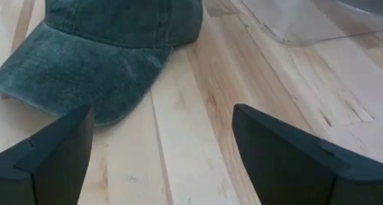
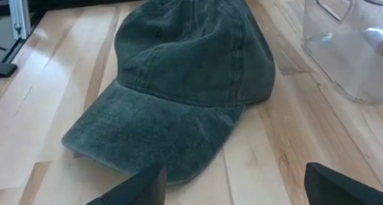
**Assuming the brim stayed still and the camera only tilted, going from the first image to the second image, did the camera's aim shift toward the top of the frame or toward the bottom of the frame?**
toward the top of the frame

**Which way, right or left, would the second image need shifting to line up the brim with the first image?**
left

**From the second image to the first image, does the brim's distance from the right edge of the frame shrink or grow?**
grow

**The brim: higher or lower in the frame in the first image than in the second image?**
higher

